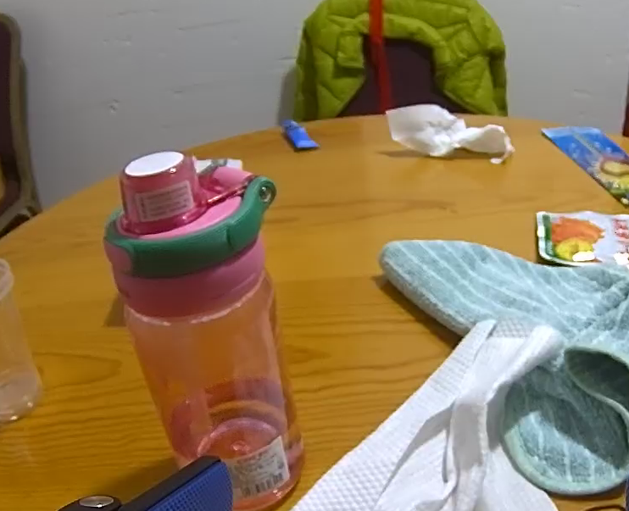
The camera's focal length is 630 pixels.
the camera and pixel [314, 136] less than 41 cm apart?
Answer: No
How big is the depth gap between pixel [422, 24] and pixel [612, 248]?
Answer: 103.8 cm
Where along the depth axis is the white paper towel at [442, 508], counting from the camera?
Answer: 30.9 cm
